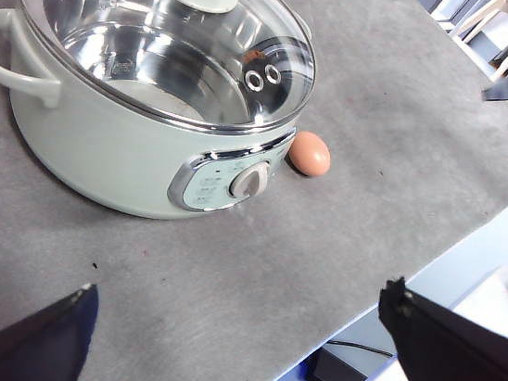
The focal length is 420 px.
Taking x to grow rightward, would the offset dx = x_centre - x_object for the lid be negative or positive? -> positive
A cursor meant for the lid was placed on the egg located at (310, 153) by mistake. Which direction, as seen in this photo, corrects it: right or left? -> left
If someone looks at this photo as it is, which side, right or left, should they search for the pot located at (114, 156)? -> left
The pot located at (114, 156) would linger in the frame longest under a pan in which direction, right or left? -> left
